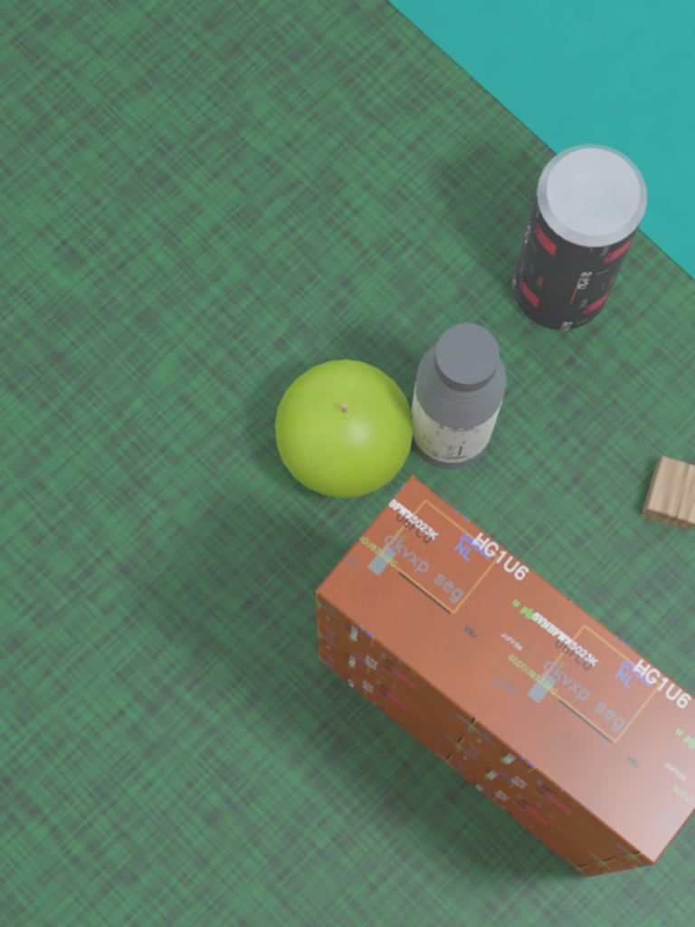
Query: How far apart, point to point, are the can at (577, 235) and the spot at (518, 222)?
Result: about 14.7 cm
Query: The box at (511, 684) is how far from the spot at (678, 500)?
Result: about 24.2 cm
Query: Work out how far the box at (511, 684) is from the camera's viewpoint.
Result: about 73.7 cm
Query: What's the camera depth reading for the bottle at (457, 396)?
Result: about 85.9 cm
